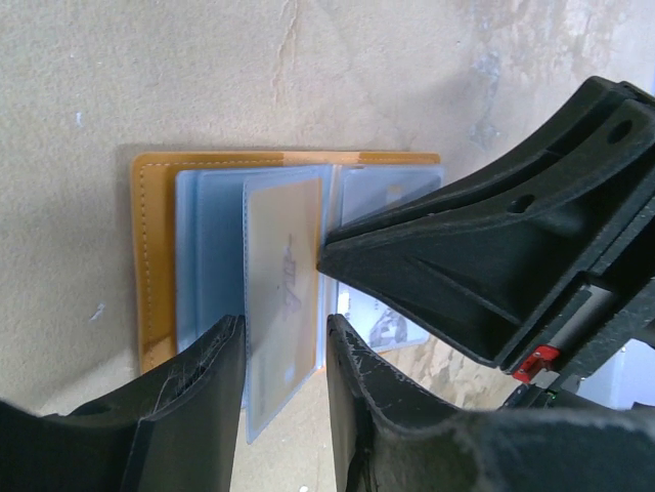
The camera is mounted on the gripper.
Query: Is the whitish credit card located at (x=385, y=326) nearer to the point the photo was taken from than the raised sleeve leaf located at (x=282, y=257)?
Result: No.
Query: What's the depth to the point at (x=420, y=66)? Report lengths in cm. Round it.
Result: 22cm.
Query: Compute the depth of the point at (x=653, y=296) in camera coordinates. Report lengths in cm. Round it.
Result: 14cm.
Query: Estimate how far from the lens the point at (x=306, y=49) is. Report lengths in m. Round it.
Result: 0.17m.
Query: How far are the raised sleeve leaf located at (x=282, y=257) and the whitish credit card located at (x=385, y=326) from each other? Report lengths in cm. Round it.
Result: 10cm.
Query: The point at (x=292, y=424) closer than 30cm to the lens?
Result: Yes.
